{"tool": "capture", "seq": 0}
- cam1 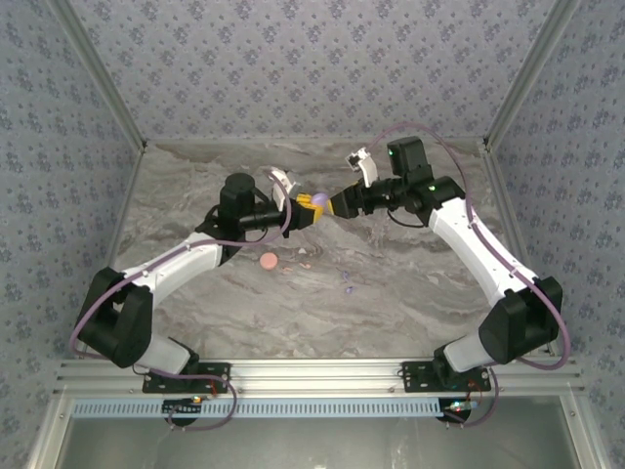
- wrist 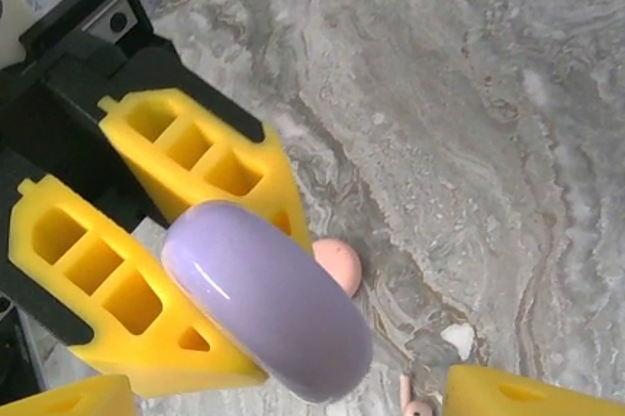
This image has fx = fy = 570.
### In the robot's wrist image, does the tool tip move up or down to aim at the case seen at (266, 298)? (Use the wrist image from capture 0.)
up

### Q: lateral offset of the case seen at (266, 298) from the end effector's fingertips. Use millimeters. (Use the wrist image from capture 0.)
4 mm to the left

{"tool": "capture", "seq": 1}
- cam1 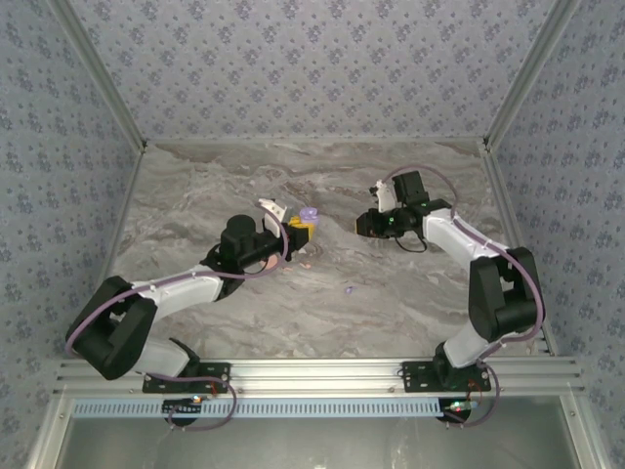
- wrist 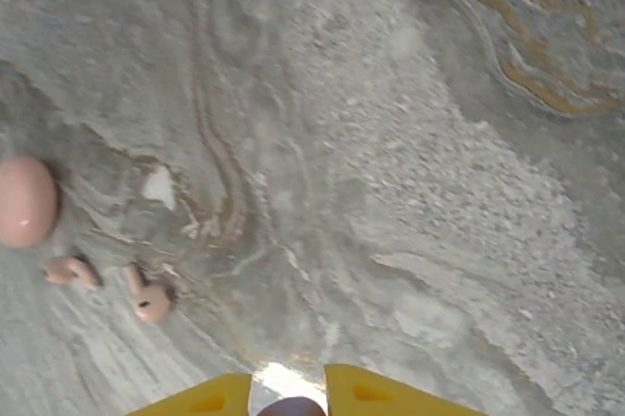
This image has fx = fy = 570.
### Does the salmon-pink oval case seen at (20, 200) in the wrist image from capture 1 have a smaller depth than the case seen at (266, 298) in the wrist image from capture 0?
nope

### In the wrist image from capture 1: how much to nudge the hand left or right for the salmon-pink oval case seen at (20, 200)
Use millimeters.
135 mm to the left

